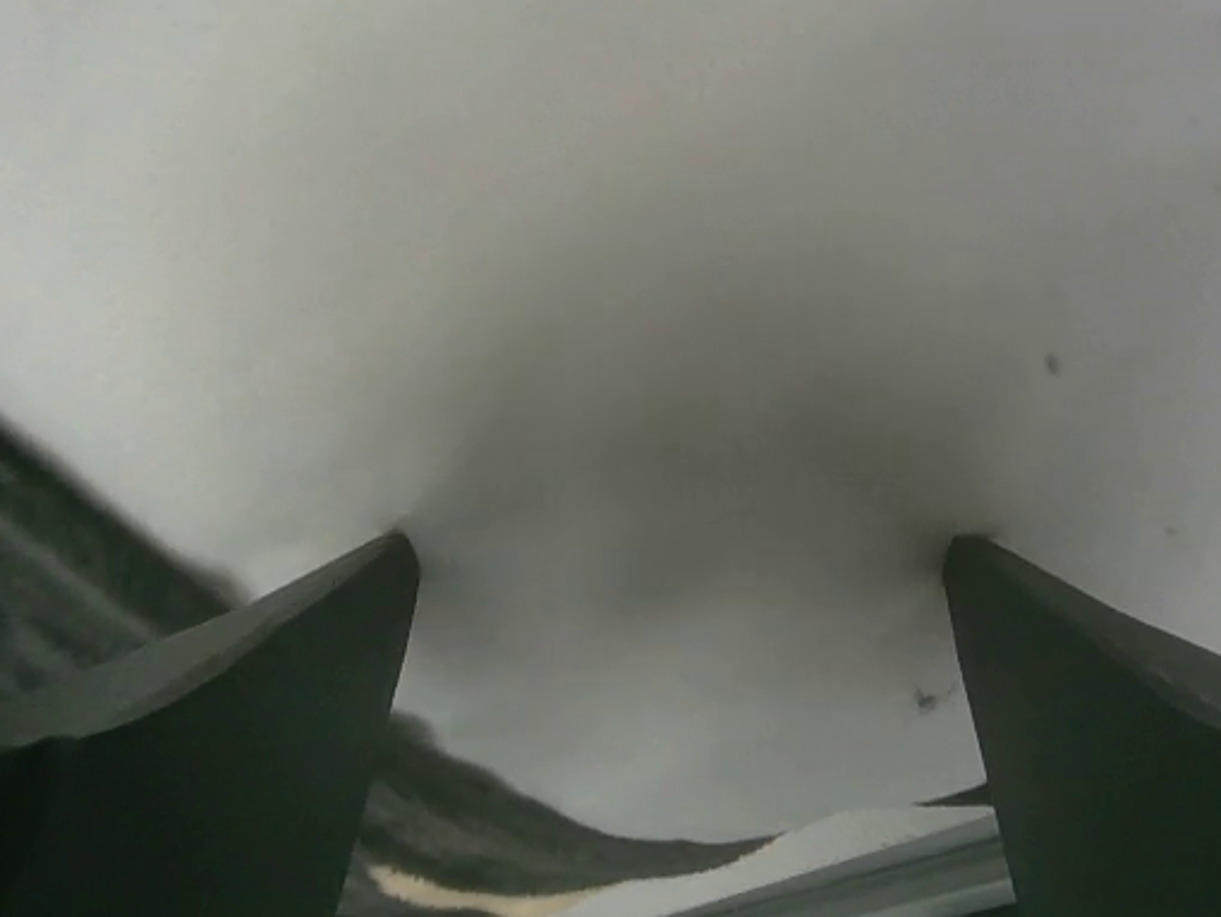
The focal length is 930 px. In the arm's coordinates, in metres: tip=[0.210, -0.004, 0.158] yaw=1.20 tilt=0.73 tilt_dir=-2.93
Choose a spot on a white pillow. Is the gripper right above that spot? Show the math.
White pillow: at (681, 219)
Where the gripper would land: (676, 553)
Error right in the image ≈ 0.003 m
Error up in the image ≈ 0.053 m
Image right, in the arm's axes = (cos(yaw), sin(yaw)) = (cos(1.20), sin(1.20)) = (0.362, 0.932)
Image up, in the arm's axes = (-sin(yaw), cos(yaw)) = (-0.932, 0.362)
Move = error right × image right + error up × image up = 0.003 × (0.362, 0.932) + 0.053 × (-0.932, 0.362) = (-0.048, 0.022) m
Target = tip + move = (0.210, -0.004) + (-0.048, 0.022) = (0.162, 0.018) m
Distance to move = √((-0.048)² + 0.022²) = 0.053 m
Lined up (within 0.02 m)? 0.053 ≥ 0.02, so no
